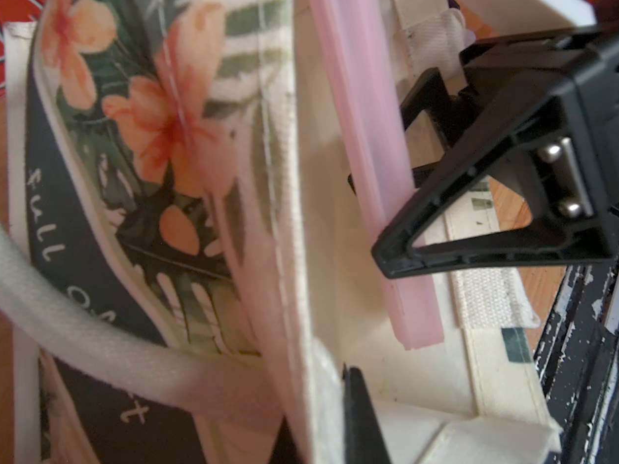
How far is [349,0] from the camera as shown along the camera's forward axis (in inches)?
3.75

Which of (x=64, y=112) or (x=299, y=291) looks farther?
(x=64, y=112)

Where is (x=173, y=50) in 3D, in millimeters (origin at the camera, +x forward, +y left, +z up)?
(70, 29, 37)

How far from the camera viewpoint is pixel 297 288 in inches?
2.75

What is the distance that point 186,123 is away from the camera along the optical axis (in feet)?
0.246

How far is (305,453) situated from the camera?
6.6cm

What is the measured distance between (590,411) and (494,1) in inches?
14.19

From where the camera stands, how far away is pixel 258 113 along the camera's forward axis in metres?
0.063

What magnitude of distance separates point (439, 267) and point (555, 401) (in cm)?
29.2

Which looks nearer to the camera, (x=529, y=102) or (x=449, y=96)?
(x=529, y=102)

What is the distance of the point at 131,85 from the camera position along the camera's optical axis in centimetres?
10.2

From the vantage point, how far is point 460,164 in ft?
0.343

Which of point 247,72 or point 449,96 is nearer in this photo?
point 247,72

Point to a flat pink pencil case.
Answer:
(350,119)

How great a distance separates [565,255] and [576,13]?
0.260ft

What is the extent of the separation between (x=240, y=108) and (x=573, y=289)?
437 mm

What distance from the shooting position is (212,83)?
66 millimetres

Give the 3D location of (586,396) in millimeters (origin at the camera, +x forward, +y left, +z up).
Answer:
(319, -263, -144)
